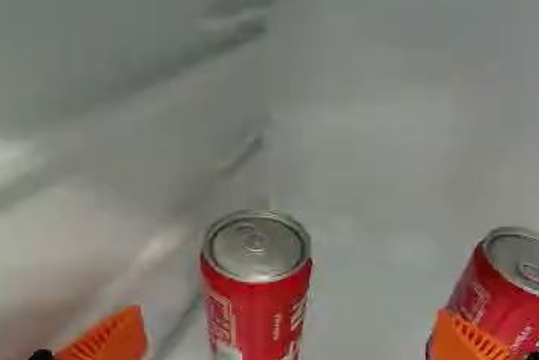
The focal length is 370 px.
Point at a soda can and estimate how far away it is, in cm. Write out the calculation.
Pixel: (256, 314)
Opposite edges: (204, 302), (305, 302)
Size in pixels = 305 - 204 = 101 px
Physical size ≈ 5.1 cm
Distance from the camera = focal length * physical size / size in pixels = 370 * 5.1 / 101 = 18.7 cm
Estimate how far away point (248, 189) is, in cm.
31.5
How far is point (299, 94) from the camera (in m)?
0.32
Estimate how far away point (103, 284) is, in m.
0.17
